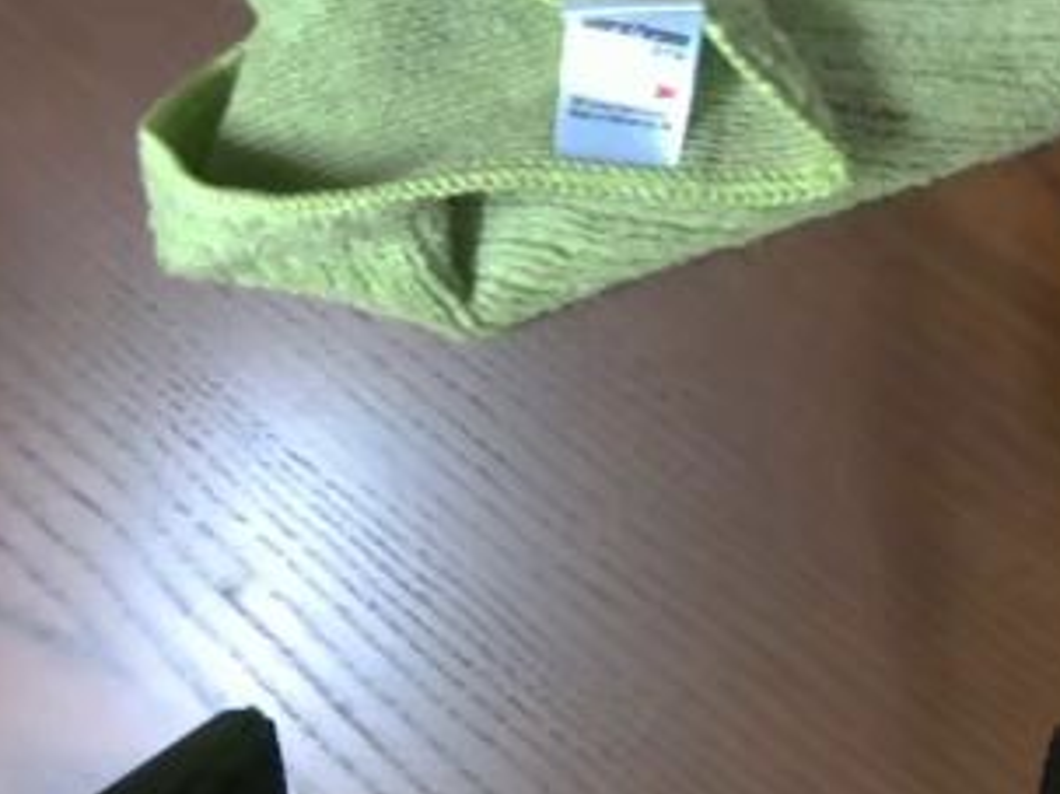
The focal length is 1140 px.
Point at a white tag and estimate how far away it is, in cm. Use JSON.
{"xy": [631, 85], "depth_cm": 19.3}
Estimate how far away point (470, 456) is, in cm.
23.3
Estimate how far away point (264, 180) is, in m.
0.22
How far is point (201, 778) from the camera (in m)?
0.08
